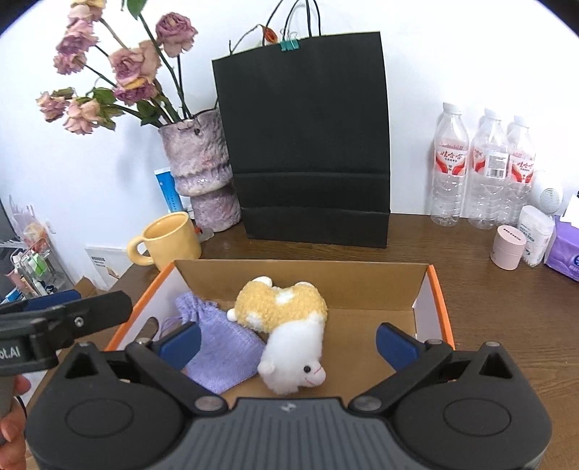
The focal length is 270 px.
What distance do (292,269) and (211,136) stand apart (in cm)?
29.6

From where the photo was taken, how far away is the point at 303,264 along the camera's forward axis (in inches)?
12.02

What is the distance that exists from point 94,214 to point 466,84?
3.924ft

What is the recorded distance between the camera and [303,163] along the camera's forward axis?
1.239 feet

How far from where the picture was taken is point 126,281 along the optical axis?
46.0 cm

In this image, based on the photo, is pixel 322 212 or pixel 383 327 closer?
pixel 383 327

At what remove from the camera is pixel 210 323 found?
1.014 feet

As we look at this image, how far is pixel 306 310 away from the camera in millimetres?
265

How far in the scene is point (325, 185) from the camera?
38.6cm

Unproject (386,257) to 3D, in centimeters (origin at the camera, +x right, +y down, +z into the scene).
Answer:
(15.1, -0.4, 40.1)

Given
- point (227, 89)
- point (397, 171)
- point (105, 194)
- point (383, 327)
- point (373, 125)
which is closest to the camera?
point (383, 327)

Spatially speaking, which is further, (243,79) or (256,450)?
(243,79)

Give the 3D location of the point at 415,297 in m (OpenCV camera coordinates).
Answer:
(0.152, 0.044, 0.297)

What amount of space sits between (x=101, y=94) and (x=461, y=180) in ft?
2.184

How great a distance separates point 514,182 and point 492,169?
2.10 inches

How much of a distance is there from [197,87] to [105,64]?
335mm

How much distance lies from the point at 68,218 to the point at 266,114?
1164mm

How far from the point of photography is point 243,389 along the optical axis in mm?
259

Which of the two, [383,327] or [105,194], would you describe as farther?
[105,194]

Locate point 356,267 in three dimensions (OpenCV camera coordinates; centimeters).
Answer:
(7.4, 0.7, 29.1)

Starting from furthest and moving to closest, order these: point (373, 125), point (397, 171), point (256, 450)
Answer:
point (397, 171) > point (373, 125) > point (256, 450)

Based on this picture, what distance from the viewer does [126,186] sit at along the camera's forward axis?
0.695 metres

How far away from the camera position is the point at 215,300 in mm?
375
